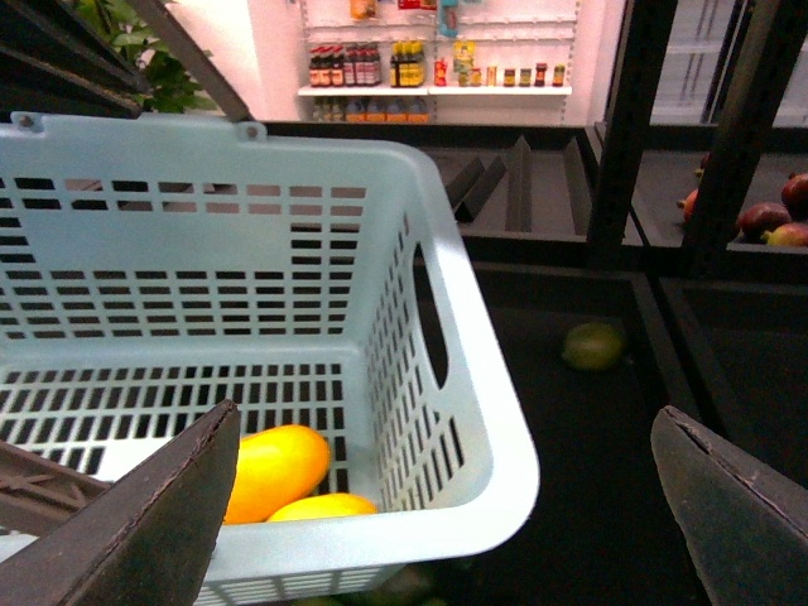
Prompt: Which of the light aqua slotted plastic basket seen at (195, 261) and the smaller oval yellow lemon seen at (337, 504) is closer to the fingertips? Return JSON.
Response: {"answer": "smaller oval yellow lemon"}

